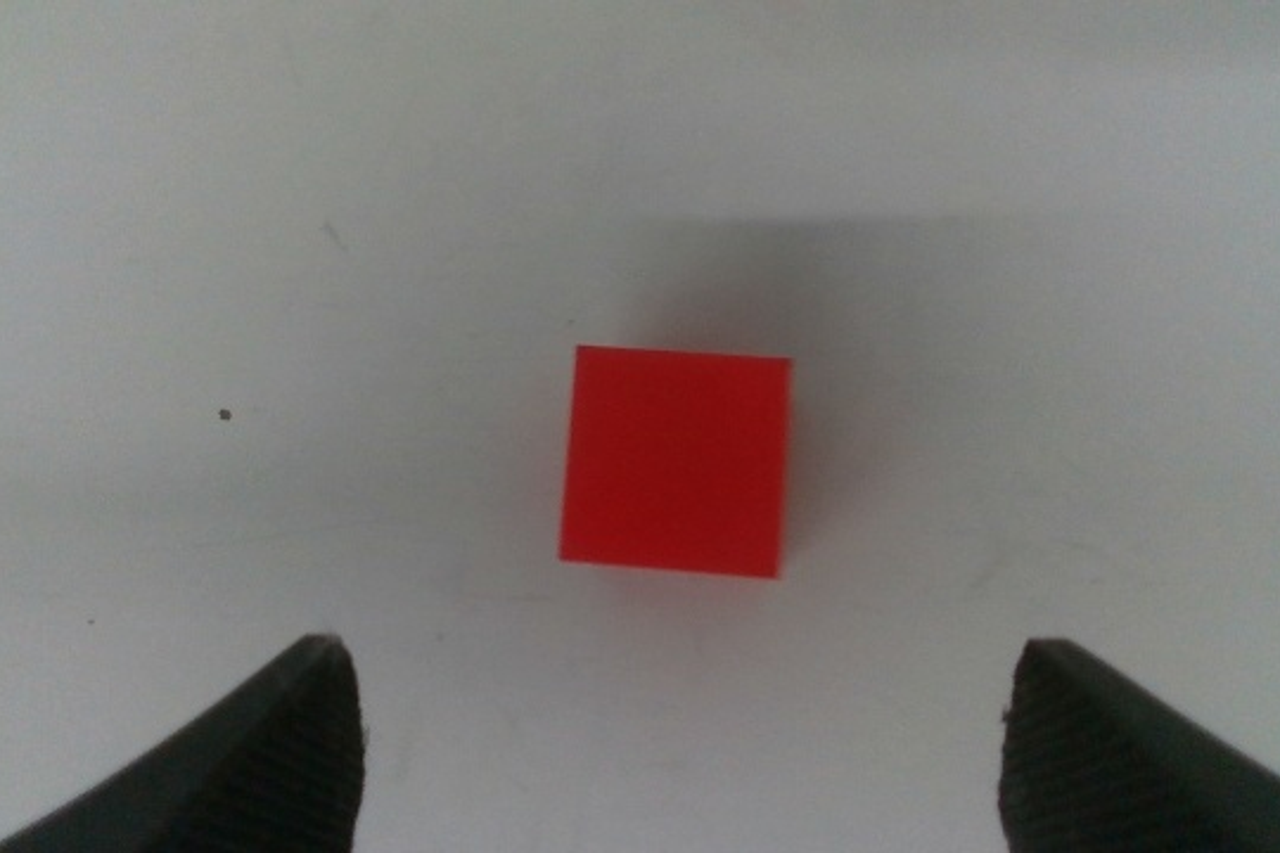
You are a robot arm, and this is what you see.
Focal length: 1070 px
**How wide does the red cube at pixel column 681, row 413 measure? No need to be exact.**
Approximately 48 millimeters.

**Please report the distance between the lens and the red cube at pixel column 681, row 413. No need to be exact.**
Approximately 239 millimeters.

